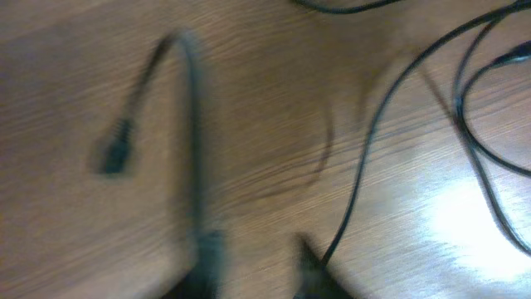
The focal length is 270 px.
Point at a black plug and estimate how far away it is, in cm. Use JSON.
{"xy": [119, 149], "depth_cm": 29.4}
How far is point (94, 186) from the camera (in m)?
0.292
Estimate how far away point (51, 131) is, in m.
0.293
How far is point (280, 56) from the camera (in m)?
0.302
